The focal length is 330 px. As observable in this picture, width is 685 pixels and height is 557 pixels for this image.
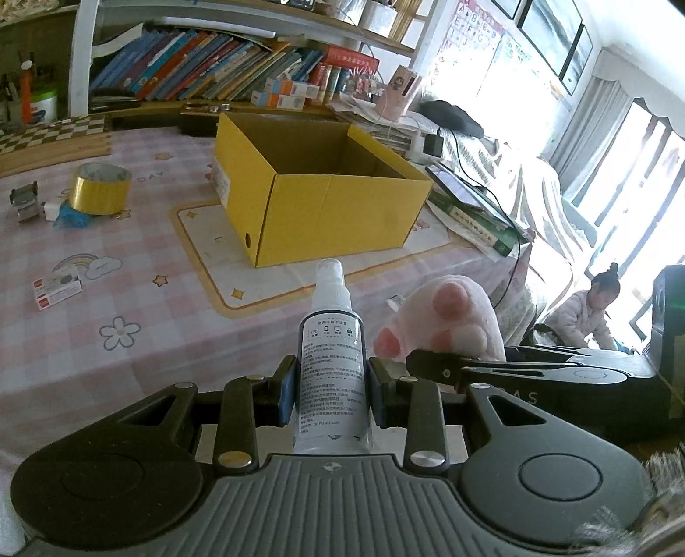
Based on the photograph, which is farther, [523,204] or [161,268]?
[523,204]

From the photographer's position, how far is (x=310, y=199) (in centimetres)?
33.5

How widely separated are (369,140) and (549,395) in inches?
19.06

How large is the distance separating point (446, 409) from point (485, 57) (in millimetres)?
2025

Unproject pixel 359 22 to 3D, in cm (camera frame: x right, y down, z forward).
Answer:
(5.4, -71.4, 70.6)

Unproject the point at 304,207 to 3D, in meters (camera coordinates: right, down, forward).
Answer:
(-0.039, -0.075, 0.338)

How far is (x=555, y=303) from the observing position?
5.683 feet

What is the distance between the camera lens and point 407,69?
2.492 feet

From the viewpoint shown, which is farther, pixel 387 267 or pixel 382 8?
pixel 382 8

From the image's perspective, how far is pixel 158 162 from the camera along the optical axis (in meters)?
0.482

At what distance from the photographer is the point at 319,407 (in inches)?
4.38

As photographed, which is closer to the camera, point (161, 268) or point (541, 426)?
point (541, 426)

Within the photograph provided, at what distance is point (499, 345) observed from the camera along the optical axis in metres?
0.199

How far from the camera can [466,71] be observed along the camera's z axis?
4.727 feet

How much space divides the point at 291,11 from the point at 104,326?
2.598ft

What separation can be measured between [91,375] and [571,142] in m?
4.209

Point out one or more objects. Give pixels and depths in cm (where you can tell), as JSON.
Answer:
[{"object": "small metal clip", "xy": [23, 204]}, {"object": "pink plush paw", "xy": [452, 315], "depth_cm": 19.0}, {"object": "white spray bottle", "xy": [330, 371], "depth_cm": 12.2}, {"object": "card", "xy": [58, 291], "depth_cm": 23.2}]

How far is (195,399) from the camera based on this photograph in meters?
0.084
